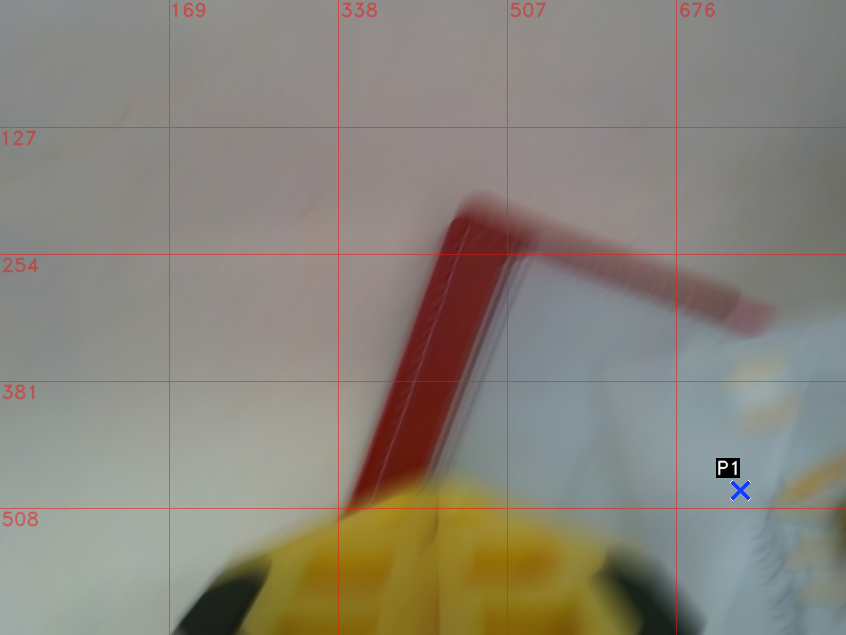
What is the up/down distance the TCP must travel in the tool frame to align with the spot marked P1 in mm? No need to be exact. up by 7
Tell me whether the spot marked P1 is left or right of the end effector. right
